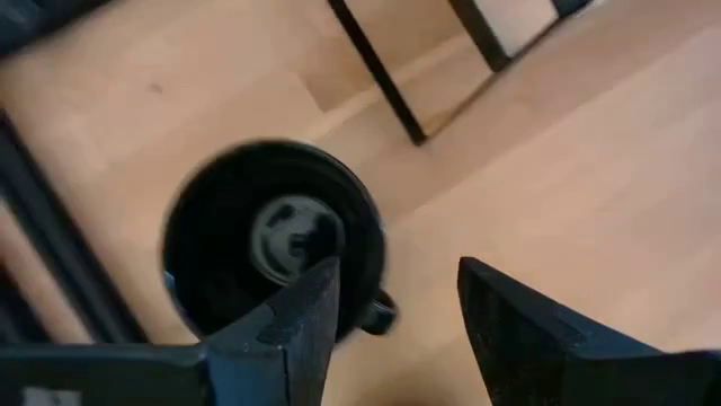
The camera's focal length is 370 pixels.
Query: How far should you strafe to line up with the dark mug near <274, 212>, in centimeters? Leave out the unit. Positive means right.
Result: -6.9
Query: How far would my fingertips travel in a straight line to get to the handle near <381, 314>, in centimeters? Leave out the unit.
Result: 15.3
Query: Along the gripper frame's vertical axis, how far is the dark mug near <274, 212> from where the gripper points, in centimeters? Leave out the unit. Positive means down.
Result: 2.9
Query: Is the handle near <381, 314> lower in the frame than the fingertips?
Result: yes
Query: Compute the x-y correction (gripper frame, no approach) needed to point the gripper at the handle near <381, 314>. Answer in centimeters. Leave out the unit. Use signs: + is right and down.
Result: [0.2, 10.0]
